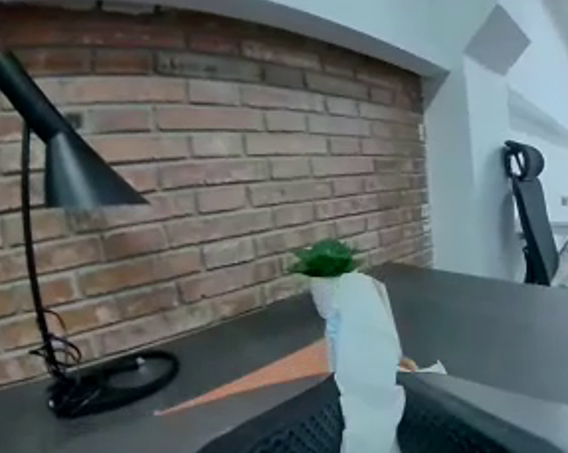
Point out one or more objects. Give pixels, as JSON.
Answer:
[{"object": "crumpled paper", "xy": [369, 392]}]

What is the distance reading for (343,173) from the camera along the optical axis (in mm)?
853

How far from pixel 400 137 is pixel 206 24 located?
70.0cm

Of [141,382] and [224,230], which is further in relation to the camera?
[224,230]

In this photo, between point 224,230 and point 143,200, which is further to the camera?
point 224,230

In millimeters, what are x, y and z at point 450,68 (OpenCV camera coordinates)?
(568, -591, 888)

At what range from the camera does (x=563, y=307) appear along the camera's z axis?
1.363 ft

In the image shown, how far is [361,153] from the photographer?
883 mm

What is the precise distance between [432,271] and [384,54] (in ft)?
2.254

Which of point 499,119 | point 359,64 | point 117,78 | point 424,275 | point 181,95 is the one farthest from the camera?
point 499,119

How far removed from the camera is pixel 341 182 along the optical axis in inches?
33.45

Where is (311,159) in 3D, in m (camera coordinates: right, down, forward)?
(0.070, -0.181, 0.798)

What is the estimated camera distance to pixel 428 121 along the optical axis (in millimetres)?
1012

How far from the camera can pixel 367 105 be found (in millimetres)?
884

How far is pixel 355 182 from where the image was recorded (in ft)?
2.871

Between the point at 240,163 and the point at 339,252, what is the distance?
308 mm

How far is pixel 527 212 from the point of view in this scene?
81.1 cm

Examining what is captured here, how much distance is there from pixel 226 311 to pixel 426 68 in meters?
0.982
